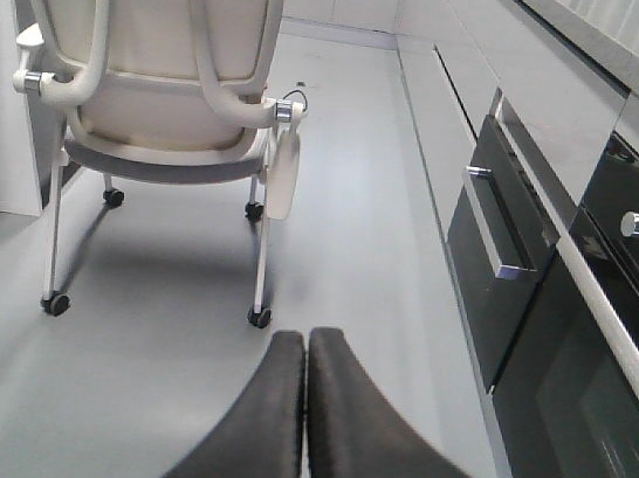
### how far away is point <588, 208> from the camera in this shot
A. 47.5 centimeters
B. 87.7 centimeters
B.

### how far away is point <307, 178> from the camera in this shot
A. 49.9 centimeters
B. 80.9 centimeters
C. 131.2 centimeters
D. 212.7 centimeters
D.

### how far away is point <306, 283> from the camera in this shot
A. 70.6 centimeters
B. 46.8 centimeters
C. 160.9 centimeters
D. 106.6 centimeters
C.

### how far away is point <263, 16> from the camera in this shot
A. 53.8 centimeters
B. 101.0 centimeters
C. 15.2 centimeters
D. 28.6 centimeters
B.

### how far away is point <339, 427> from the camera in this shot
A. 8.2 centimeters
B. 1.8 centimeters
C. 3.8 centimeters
A.

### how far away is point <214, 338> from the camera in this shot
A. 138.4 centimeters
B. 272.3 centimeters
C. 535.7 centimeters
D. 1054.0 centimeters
A.

